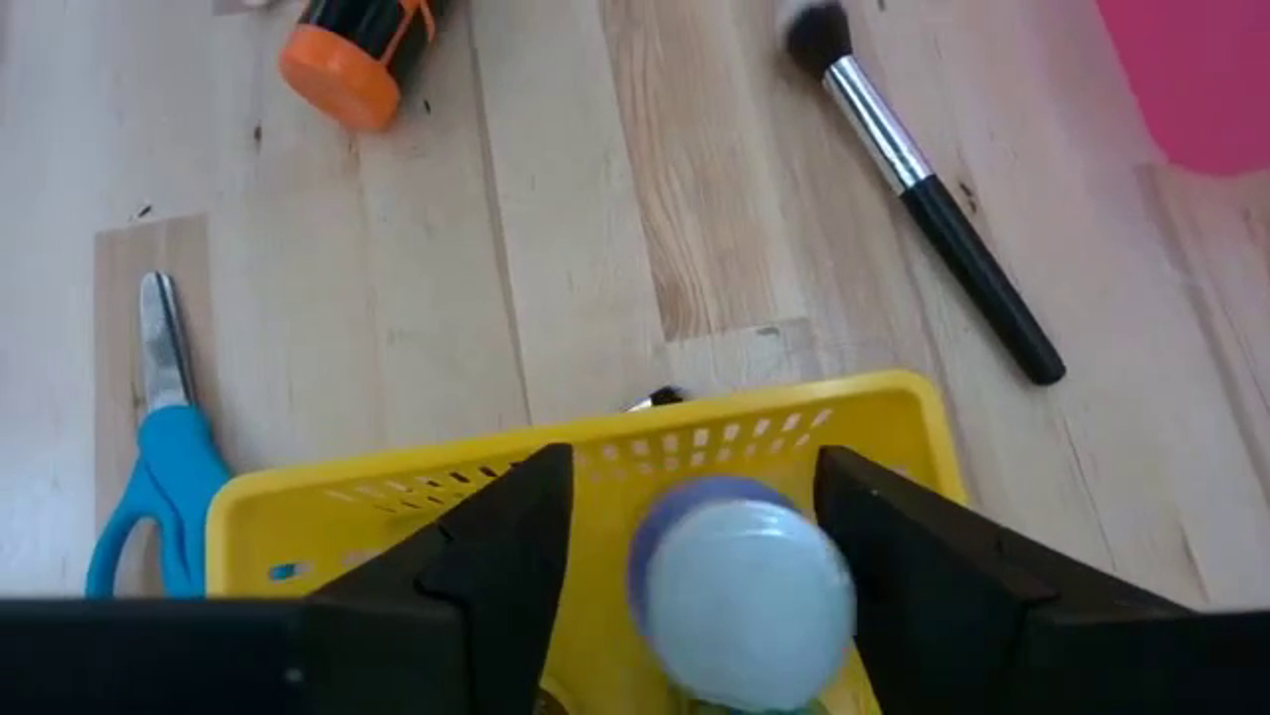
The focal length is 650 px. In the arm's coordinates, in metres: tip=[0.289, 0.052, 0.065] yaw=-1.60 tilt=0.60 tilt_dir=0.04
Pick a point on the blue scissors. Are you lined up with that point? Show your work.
Blue scissors: at (179, 479)
Spot straight below the gripper: (697, 470)
Error right in the picture ≈ -0.144 m
Error up in the picture ≈ 0.002 m
Picture right, in the arm's axes = (cos(yaw), sin(yaw)) = (cos(-1.60), sin(-1.60)) = (-0.029, -1.000)
Picture up, in the arm's axes = (-sin(yaw), cos(yaw)) = (1.000, -0.029)
Move = error right × picture right + error up × picture up = -0.144 × (-0.029, -1.000) + 0.002 × (1.000, -0.029) = (0.006, 0.144) m
Target = tip + move = (0.289, 0.052) + (0.006, 0.144) = (0.295, 0.196) m
Length of the move = √(0.006² + 0.144²) = 0.144 m
Lined up (within 0.02 m)? 0.144 ≥ 0.02, so no
